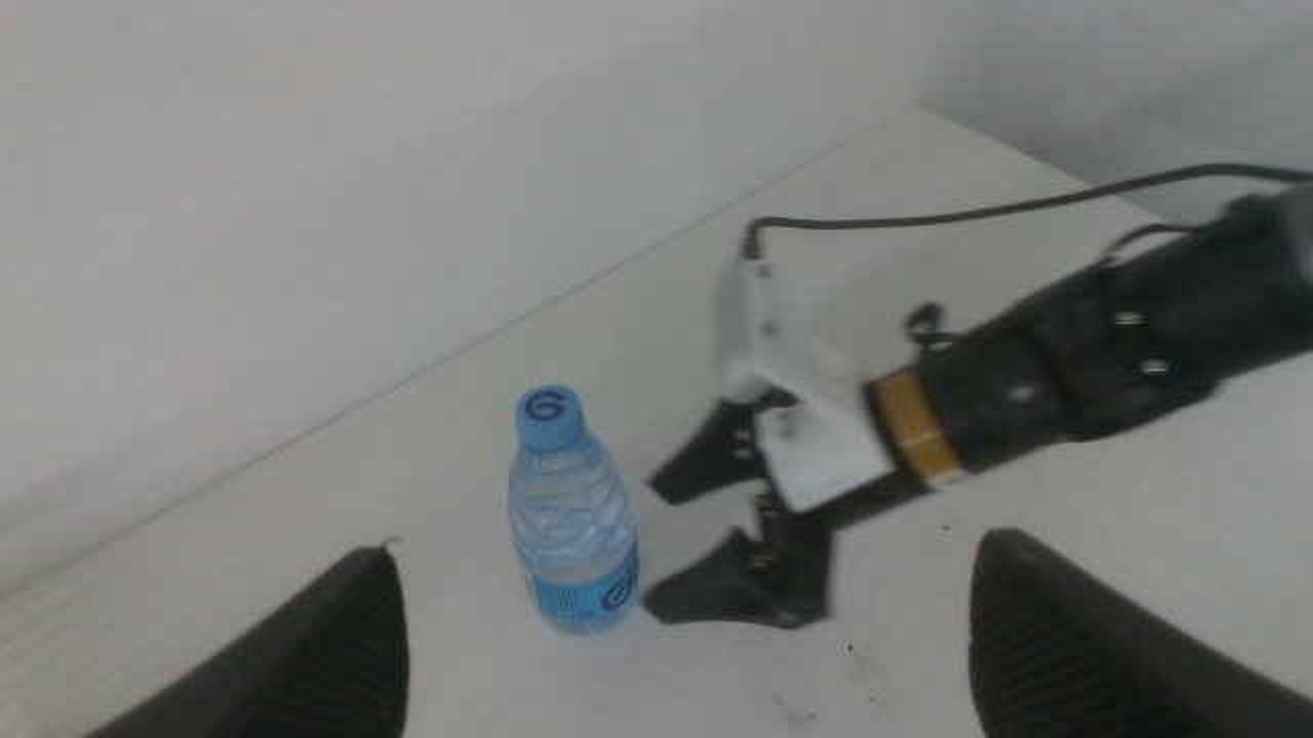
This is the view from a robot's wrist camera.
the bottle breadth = 6.4 centimetres
